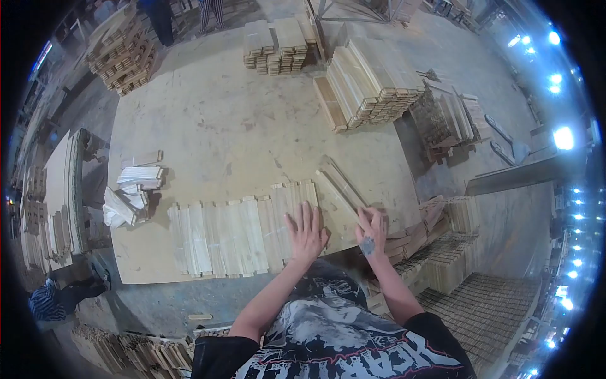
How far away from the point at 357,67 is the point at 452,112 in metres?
1.337

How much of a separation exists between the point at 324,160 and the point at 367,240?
0.938 ft

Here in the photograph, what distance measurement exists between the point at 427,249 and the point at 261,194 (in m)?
1.468

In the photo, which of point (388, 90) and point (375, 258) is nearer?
point (388, 90)

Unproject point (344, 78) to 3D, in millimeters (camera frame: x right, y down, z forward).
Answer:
(132, -359, 519)

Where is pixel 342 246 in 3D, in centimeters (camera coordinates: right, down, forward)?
(13.1, 16.8, 59.8)

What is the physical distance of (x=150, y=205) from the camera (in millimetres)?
543

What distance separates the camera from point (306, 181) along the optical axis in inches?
24.04

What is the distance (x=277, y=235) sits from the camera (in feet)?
1.878

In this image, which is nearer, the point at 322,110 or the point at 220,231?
the point at 220,231

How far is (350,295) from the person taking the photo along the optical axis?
1.628 feet

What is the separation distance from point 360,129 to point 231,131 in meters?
0.458

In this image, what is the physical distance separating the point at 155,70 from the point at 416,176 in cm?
212.6

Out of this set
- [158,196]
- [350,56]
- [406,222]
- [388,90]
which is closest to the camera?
[388,90]

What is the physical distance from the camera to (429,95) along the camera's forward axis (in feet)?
4.248

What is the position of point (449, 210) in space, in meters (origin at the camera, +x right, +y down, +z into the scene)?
(1.142, 0.135, 1.183)

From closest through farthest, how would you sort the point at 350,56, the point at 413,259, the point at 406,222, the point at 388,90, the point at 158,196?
the point at 388,90
the point at 350,56
the point at 158,196
the point at 406,222
the point at 413,259

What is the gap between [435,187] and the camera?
1629mm

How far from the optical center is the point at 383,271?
1.545 ft

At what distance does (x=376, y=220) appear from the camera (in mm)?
535

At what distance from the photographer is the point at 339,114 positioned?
614 millimetres

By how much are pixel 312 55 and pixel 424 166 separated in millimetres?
1515
